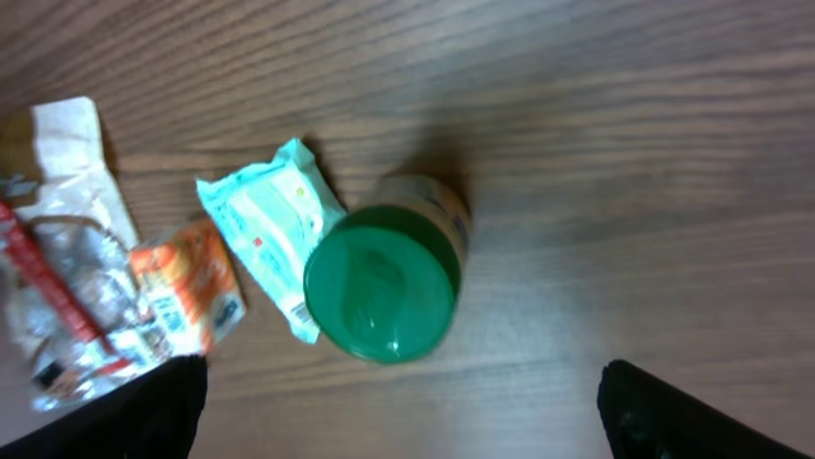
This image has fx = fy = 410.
If the image is split into two equal columns numbered 0 and 1 from the left, which holds the teal packet near <273, 208>, column 1 or column 0?

Column 0.

Suppose the teal packet near <273, 208> stays put and the gripper edges left from the camera's view. Does the gap between them shrink?

Yes.

